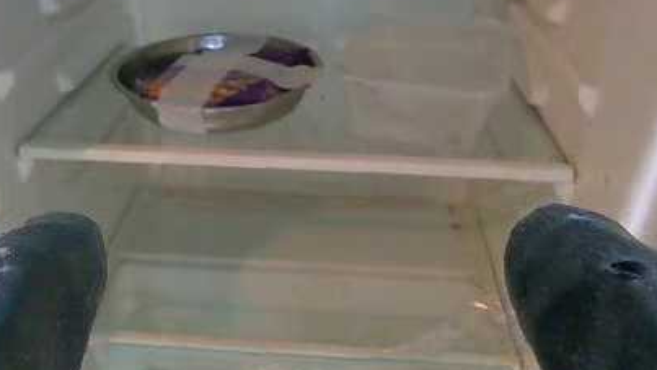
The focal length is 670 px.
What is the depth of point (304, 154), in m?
0.460
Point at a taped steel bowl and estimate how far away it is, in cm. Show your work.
Location: (216, 77)
Edge pixels: (116, 84), (310, 84)
Size in the image = 310 - 116 = 194 px
Actual size: about 14.3 cm
Distance = focal length * actual size / size in the image = 670 * 14.3 / 194 = 49.4 cm
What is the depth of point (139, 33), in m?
0.673
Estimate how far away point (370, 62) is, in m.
0.502
